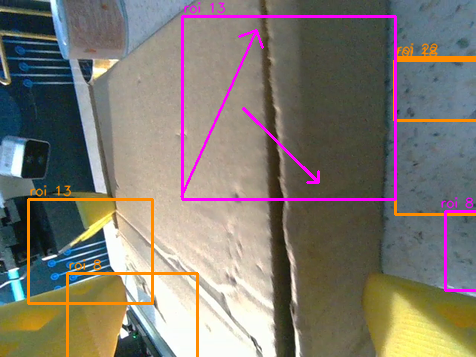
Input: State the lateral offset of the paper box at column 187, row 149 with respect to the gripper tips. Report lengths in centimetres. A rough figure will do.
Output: Left by 3 cm.
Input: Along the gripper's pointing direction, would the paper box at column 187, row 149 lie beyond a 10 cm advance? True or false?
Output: False.
